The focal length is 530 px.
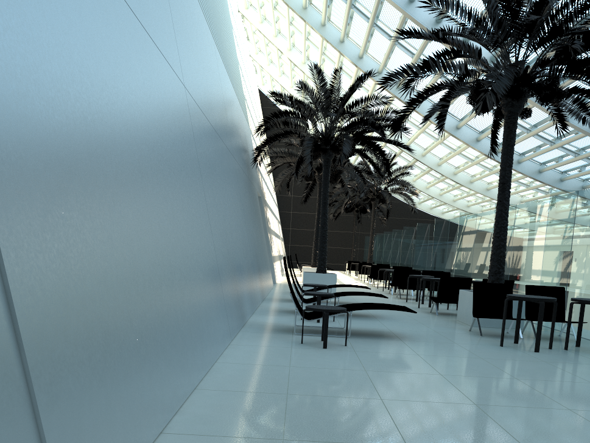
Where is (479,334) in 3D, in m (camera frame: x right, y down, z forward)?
(3.16, 1.91, 8.88)

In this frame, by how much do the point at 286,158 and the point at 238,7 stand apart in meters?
11.0

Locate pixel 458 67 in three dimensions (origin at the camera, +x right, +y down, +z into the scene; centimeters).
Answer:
(311, -286, 1079)

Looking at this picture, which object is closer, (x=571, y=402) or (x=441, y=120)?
(x=571, y=402)

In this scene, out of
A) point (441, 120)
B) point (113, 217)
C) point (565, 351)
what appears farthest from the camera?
point (441, 120)

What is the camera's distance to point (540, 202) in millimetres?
11655

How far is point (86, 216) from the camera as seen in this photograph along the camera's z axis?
9.49 ft

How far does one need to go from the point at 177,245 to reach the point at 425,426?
267 centimetres

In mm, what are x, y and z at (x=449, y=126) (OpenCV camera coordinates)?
(6227, -3739, 22448)

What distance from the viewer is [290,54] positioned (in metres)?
28.9

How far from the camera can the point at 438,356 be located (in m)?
6.64

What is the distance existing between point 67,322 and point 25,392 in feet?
1.56

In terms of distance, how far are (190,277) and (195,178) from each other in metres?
1.75

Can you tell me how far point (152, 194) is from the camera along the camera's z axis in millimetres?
4376

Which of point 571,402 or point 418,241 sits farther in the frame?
point 418,241

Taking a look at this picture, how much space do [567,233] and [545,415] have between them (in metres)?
6.75

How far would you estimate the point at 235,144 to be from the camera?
42.8 feet

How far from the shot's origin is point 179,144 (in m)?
5.96

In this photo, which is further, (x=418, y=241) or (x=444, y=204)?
(x=444, y=204)

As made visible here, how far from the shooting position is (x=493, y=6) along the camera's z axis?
10240 millimetres

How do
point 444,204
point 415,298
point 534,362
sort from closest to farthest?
point 534,362
point 415,298
point 444,204

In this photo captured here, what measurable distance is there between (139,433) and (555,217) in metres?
9.28

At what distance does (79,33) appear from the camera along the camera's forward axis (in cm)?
346
